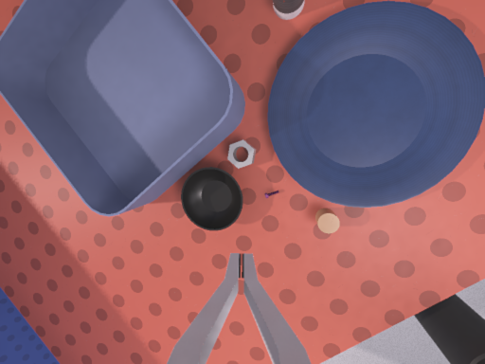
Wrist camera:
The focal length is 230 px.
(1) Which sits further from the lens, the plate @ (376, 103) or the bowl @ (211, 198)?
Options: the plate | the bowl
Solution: the bowl
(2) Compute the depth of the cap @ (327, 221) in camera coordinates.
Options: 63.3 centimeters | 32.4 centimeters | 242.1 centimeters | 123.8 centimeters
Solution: 32.4 centimeters
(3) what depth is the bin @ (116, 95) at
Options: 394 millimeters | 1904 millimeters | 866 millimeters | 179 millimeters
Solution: 394 millimeters
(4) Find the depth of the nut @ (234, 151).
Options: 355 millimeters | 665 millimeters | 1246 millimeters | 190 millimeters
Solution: 355 millimeters
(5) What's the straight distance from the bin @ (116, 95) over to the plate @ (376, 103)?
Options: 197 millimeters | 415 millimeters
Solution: 415 millimeters
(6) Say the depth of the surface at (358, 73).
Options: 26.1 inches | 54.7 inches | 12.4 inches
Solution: 12.4 inches
